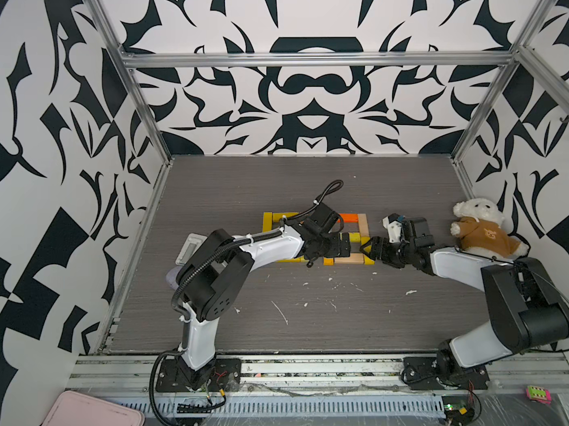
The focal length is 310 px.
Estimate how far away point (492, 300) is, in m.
0.49
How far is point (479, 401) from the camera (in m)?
0.71
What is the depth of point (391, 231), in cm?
88.6
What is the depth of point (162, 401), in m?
0.72
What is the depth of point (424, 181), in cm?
118.8
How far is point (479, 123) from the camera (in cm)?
112.3
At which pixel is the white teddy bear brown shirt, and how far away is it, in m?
(478, 224), 0.943 m
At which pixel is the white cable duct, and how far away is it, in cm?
(231, 406), 71.6 cm
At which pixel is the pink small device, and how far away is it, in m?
(540, 394), 0.708 m
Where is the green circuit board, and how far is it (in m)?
(459, 410), 0.718 m
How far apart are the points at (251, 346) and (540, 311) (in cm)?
63.4
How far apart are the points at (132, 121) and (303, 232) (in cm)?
74.2
